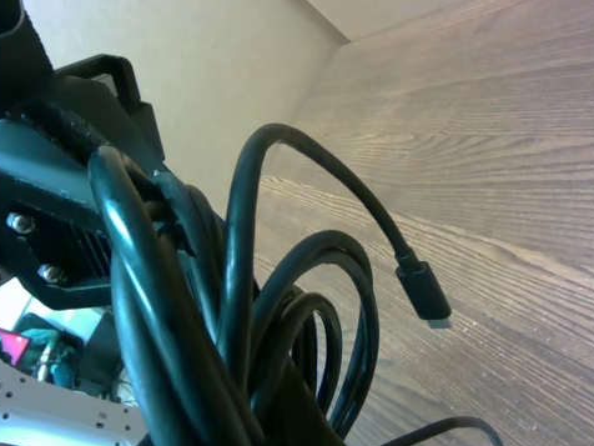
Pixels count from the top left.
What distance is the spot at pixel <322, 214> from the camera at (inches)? 28.0 in
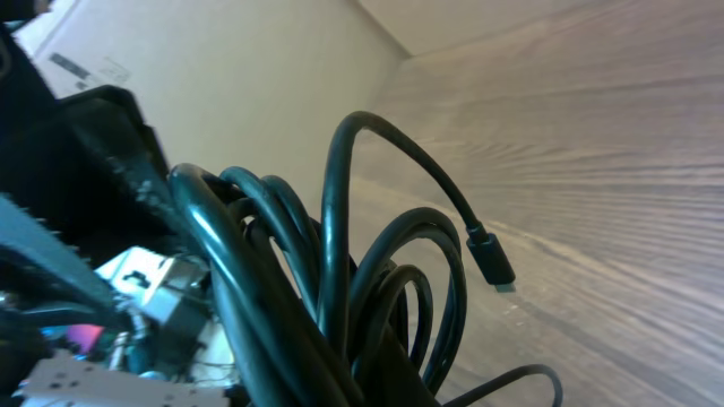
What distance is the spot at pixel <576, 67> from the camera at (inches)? 20.0 in
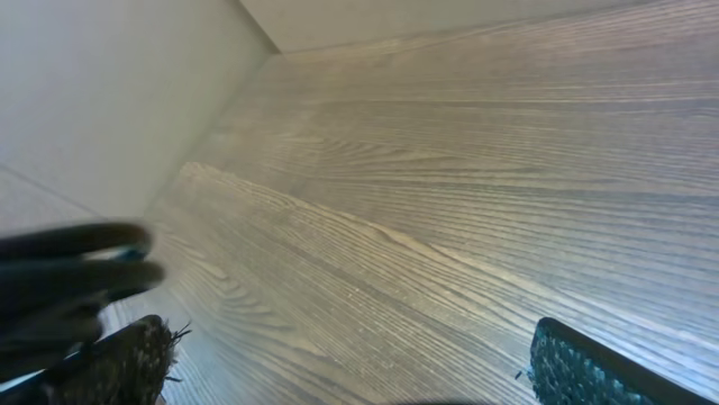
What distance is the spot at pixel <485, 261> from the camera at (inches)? 14.5 in
